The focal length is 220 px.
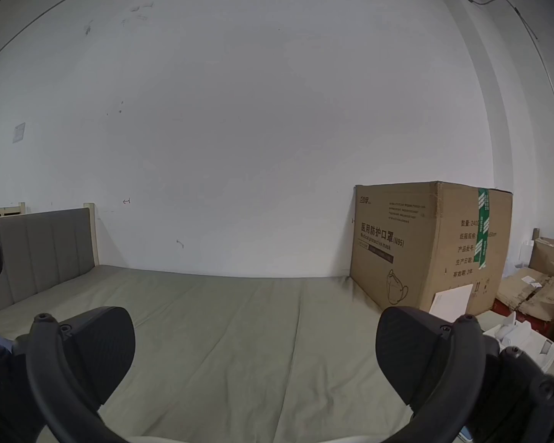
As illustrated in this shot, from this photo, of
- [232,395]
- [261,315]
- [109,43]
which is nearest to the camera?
[232,395]

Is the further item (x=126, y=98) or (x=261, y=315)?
(x=126, y=98)

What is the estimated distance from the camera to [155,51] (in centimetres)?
91.0

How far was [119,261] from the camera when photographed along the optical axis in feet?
3.457

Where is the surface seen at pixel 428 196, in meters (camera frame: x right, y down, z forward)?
(0.463, -0.067, 0.561)

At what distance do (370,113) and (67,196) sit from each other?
1.969 metres

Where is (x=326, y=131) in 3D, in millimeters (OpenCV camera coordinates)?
(270, -469, 1071)

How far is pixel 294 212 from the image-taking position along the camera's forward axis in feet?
3.642

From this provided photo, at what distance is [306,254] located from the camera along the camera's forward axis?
114.3cm

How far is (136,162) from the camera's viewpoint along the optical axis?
0.998 metres

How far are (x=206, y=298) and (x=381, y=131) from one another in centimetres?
124.2

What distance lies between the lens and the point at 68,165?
93.9 cm

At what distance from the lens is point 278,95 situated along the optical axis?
1024 millimetres

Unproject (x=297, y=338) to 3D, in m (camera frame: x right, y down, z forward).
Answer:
(0.070, 0.360, 0.609)

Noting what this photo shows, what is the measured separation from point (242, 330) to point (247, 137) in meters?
0.876

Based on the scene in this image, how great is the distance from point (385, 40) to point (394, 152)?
809 millimetres

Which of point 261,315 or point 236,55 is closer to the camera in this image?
point 261,315

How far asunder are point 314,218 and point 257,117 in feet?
1.974

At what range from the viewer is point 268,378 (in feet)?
1.442

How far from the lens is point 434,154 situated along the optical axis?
44.30 inches

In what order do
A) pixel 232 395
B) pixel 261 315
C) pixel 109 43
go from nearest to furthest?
pixel 232 395
pixel 261 315
pixel 109 43

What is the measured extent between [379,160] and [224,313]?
108.2 centimetres

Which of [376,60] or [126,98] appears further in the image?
[376,60]
